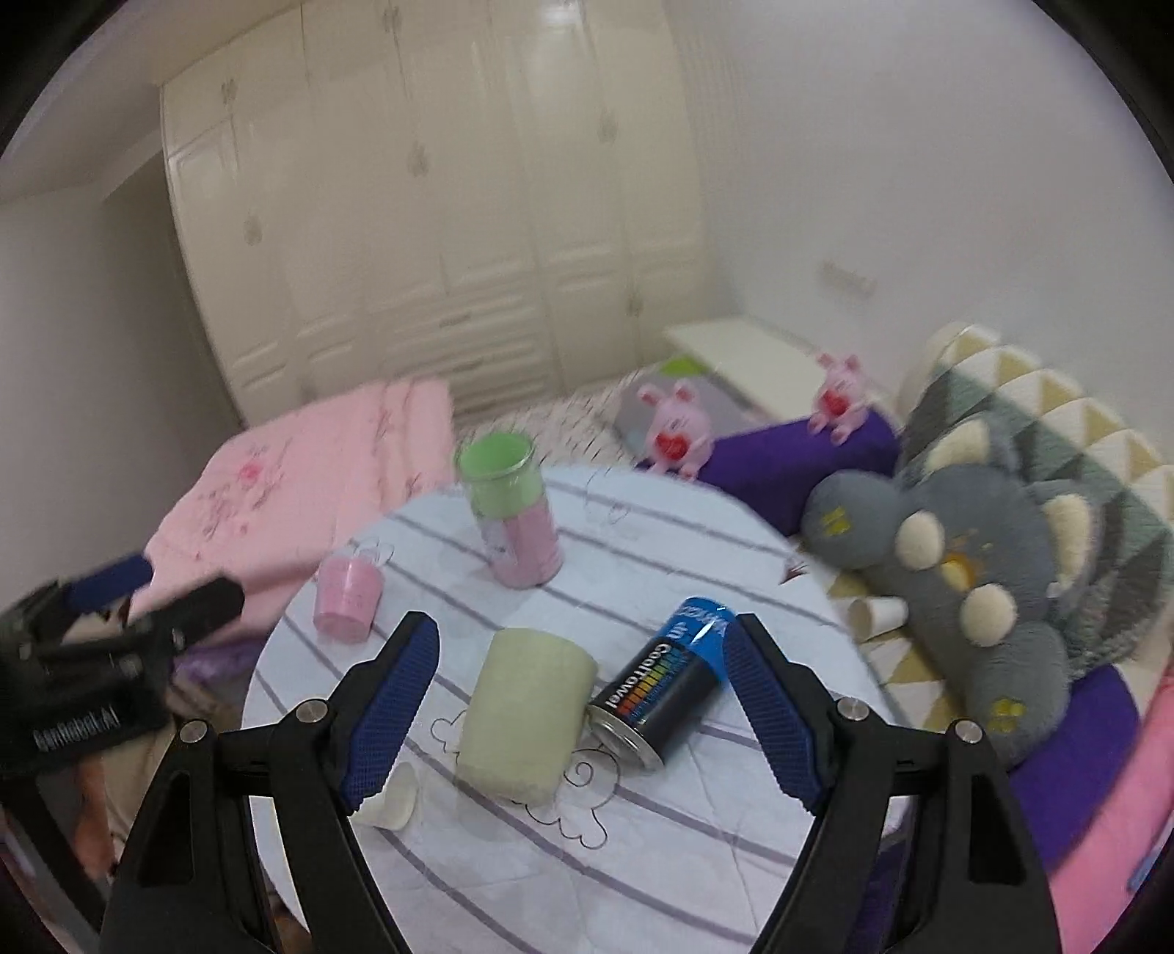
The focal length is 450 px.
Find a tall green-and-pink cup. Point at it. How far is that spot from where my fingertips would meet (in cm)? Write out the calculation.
Where the fingertips would meet: at (582, 627), depth ≈ 12.9 cm
Tall green-and-pink cup: at (514, 514), depth ≈ 36.1 cm
Ahead = object depth − fingertip depth = 36.1 − 12.9 = 23.2 cm
Right of the fingertips ≈ -5.3 cm
Down from the fingertips ≈ -2.7 cm
Distance = √(ahead² + right² + down²) = √(23.2² + (-5.3)² + (-2.7)²) = 24.0 cm
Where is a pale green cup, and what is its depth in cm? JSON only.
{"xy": [525, 715], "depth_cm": 24.6}
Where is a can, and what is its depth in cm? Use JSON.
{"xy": [665, 682], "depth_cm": 25.1}
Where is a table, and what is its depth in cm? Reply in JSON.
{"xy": [661, 845], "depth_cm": 21.5}
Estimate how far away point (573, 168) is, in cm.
151.3
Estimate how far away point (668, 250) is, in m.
1.802
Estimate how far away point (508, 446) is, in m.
0.362
